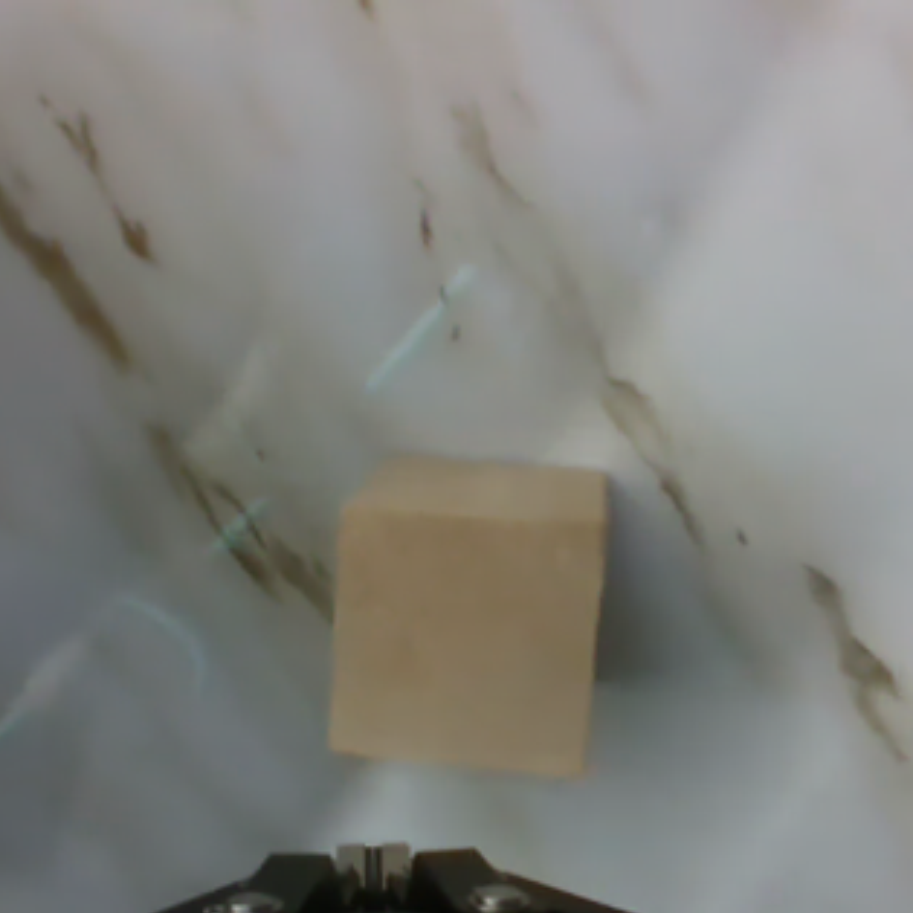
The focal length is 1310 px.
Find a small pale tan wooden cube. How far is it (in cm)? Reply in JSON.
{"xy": [476, 537], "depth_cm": 28.4}
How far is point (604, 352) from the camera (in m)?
0.329
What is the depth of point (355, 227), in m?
0.331
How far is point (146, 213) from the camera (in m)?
0.338
